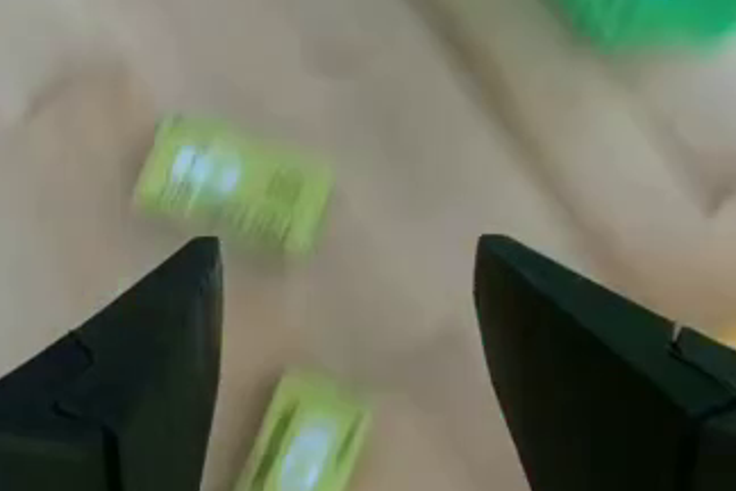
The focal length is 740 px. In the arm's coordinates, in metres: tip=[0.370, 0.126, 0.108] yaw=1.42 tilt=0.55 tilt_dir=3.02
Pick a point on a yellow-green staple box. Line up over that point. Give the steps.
Yellow-green staple box: pixel (241, 187)
Going straight down, the gripper lands at: (336, 285)
Offset right in the image ≈ -0.029 m
Offset up in the image ≈ 0.028 m
Image right, in the arm's axes = (cos(yaw), sin(yaw)) = (cos(1.42), sin(1.42)) = (0.150, 0.989)
Image up, in the arm's axes = (-sin(yaw), cos(yaw)) = (-0.989, 0.150)
Move = offset right × image right + offset up × image up = -0.029 × (0.150, 0.989) + 0.028 × (-0.989, 0.150) = (-0.032, -0.024) m
Goal = tip + move = (0.370, 0.126) + (-0.032, -0.024) = (0.338, 0.102) m
Length of the move = √((-0.032)² + (-0.024)²) = 0.040 m
Lined up before moving (within 0.02 m)? 0.040 ≥ 0.02, so no
